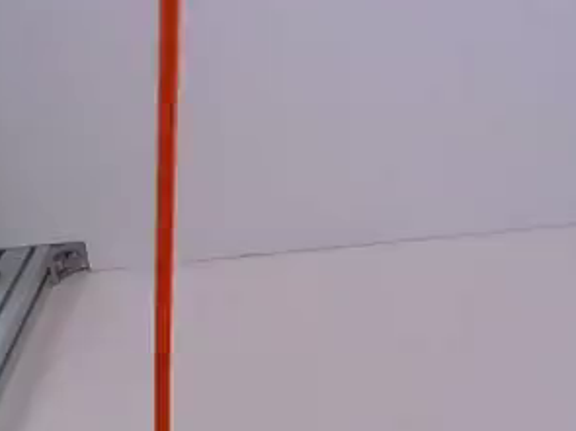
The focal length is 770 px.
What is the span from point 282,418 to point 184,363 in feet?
0.395

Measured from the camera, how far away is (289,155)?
82.9cm

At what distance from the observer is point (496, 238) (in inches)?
33.99

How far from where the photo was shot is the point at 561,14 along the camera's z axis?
2.604ft

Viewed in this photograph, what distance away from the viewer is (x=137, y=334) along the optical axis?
0.735 metres

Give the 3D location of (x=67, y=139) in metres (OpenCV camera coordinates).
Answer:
(-0.235, -0.082, 0.807)

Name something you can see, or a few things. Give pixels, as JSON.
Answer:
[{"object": "tie", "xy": [166, 213]}]

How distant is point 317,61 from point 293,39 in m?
0.032

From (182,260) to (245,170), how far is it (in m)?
0.128

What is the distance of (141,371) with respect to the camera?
0.679 metres

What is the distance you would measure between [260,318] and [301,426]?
166 millimetres

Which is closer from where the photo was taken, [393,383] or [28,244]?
[393,383]

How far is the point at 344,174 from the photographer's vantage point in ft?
2.757

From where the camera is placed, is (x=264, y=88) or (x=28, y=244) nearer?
(x=264, y=88)

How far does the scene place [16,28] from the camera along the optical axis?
75.9cm

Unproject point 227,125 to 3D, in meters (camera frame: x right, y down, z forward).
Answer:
(-0.064, -0.092, 0.812)

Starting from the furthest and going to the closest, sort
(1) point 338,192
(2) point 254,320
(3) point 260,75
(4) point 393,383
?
1. (1) point 338,192
2. (3) point 260,75
3. (2) point 254,320
4. (4) point 393,383

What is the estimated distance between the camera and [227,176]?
833 millimetres
